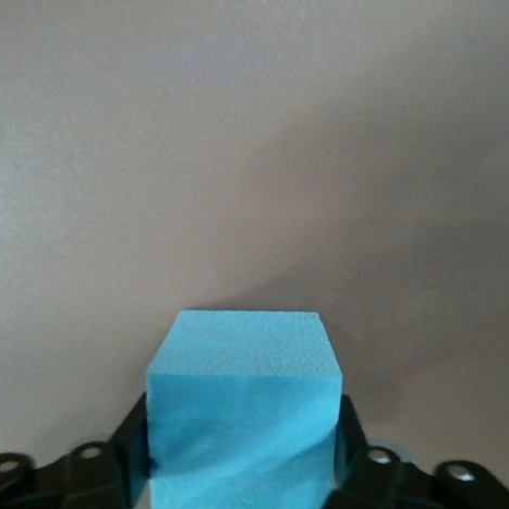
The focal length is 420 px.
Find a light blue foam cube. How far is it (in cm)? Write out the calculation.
Location: (245, 382)
Edge pixels: (148, 416), (337, 416)
Size in the image = 337 - 148 = 189 px
Real size ≈ 5.7 cm
Depth = focal length × real size / size in the image = 420 × 5.7 / 189 = 12.7 cm
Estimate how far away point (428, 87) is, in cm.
16.3
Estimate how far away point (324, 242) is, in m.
0.17
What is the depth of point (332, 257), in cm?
17.6
